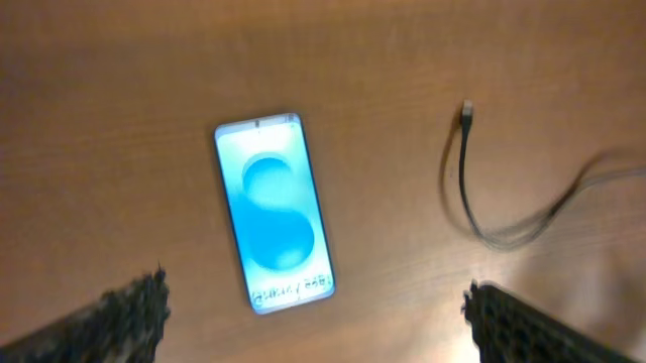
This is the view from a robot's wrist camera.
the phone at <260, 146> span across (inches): 3.0
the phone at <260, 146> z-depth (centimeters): 28.5
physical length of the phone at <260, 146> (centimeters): 16.8
